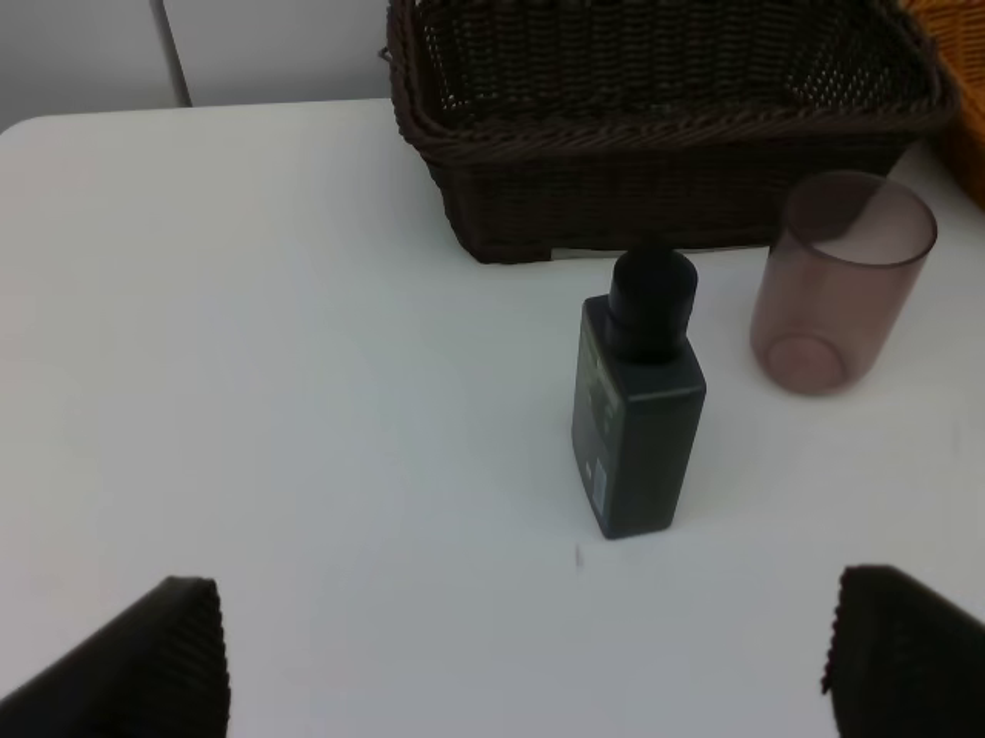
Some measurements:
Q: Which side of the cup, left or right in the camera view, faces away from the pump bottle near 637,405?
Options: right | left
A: right
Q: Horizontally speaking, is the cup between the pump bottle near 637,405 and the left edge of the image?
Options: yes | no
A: no
